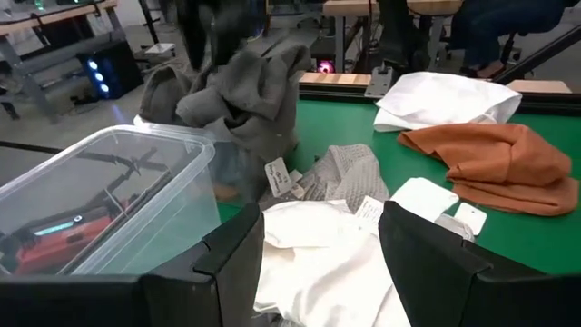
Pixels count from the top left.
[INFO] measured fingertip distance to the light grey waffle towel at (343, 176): 36 centimeters
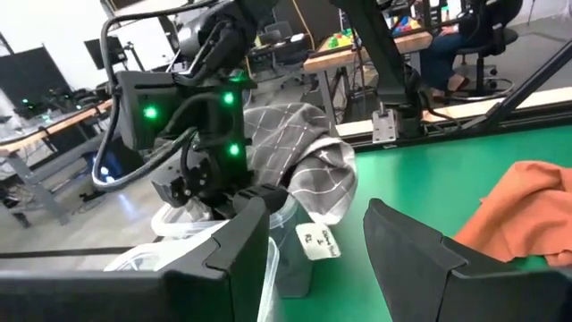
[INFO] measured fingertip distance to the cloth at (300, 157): 26 centimeters
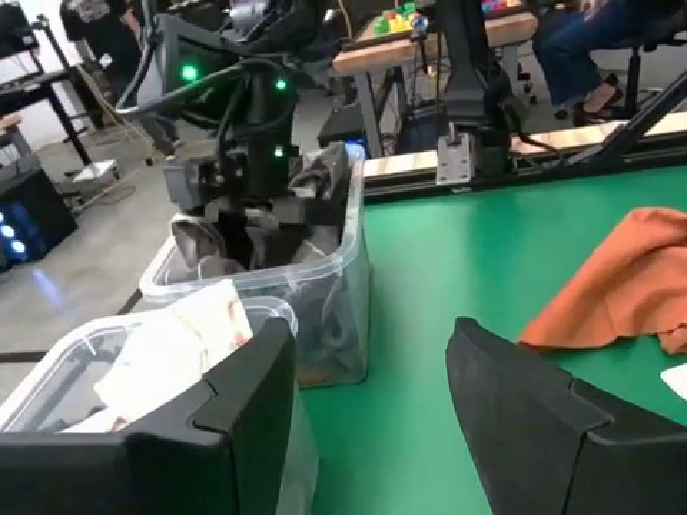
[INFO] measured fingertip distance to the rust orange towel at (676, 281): 40 centimeters
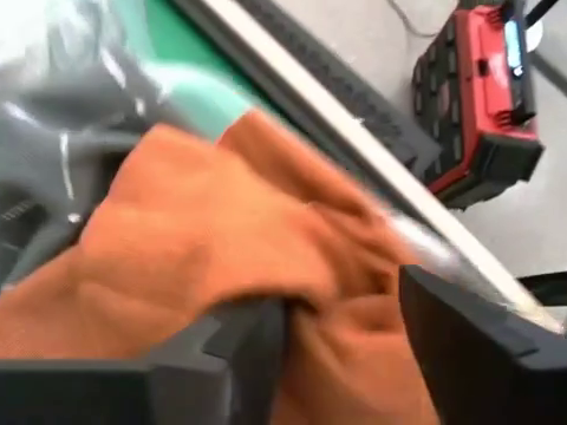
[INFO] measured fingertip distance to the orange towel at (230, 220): 4 centimeters
